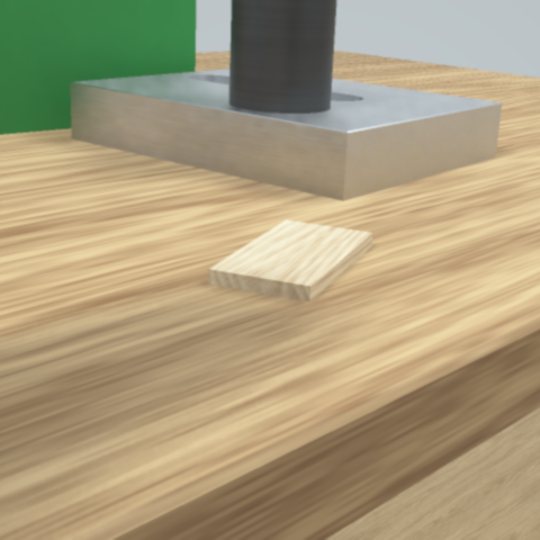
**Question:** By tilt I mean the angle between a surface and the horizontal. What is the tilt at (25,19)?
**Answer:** 90 degrees

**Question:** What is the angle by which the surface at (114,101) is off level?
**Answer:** 90 degrees

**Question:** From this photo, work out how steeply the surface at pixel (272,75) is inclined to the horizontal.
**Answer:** 90 degrees

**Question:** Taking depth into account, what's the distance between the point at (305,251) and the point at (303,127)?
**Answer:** 0.100 m

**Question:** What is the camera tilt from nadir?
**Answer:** 72 degrees

